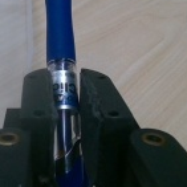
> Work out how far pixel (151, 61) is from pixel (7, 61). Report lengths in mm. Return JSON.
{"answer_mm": 101}
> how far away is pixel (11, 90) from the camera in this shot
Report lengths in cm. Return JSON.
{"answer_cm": 17.5}
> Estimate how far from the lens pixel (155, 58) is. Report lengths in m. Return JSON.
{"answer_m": 0.215}
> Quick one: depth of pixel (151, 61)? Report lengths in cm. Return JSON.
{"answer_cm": 21.3}
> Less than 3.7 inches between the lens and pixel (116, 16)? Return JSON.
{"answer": false}
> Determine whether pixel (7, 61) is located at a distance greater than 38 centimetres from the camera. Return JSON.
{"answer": false}
